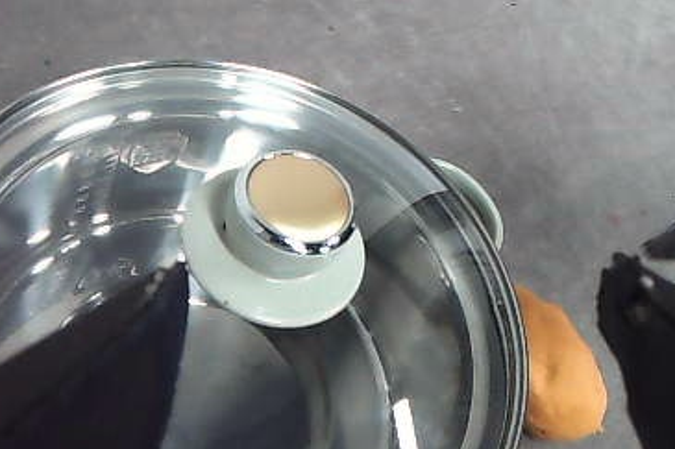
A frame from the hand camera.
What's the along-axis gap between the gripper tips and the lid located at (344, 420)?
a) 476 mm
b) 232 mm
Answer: b
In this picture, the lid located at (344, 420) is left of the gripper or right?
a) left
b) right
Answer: a
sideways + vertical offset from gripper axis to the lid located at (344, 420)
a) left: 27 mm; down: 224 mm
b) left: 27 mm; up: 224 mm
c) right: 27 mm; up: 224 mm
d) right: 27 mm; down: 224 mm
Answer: a
